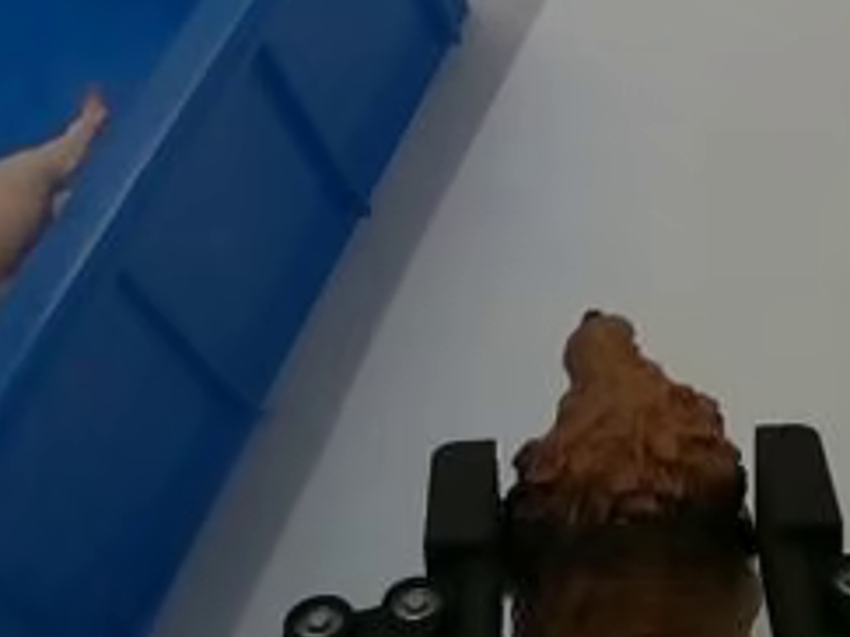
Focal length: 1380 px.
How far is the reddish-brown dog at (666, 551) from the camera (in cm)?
15.9
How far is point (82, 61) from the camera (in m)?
0.320
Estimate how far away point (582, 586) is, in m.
0.156
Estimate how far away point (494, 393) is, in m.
0.250
